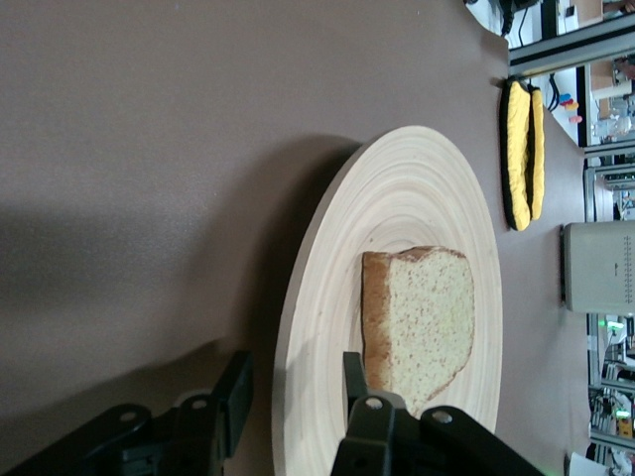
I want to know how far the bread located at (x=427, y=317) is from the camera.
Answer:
That's 278 mm.
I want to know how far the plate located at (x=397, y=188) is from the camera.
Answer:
That's 260 mm.
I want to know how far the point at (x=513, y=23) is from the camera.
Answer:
That's 637 mm.
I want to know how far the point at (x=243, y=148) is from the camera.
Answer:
That's 196 mm.
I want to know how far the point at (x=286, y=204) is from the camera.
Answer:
That's 220 mm.
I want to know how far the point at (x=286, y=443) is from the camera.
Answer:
That's 160 mm.
